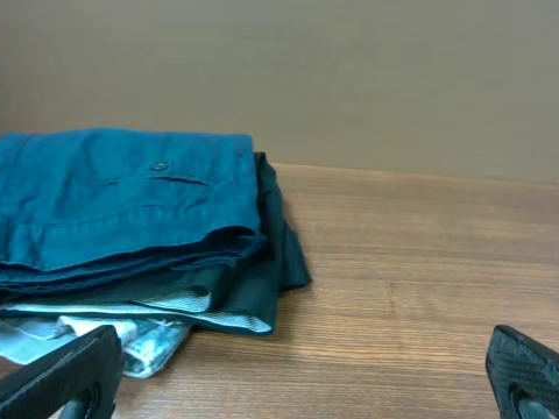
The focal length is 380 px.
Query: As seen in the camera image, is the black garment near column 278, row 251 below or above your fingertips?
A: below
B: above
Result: B: above
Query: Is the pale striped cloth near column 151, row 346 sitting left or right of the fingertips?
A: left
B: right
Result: A: left
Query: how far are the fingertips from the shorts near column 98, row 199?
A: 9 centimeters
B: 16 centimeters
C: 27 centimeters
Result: C: 27 centimeters
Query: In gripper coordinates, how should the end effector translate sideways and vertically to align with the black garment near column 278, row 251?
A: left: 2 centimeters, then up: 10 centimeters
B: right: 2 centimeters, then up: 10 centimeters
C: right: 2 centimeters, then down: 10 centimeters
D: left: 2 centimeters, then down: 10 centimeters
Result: D: left: 2 centimeters, then down: 10 centimeters
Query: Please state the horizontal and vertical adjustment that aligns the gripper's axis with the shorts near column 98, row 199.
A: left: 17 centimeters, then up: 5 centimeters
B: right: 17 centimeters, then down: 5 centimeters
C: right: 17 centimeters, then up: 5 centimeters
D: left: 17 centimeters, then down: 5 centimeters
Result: D: left: 17 centimeters, then down: 5 centimeters
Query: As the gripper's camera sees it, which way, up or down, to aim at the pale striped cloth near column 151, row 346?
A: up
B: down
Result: B: down
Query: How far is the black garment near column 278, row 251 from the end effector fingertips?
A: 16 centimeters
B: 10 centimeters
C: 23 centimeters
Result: C: 23 centimeters
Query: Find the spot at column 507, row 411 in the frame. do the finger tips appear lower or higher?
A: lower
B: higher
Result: B: higher
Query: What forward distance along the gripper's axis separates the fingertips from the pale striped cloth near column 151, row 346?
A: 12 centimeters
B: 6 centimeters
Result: A: 12 centimeters
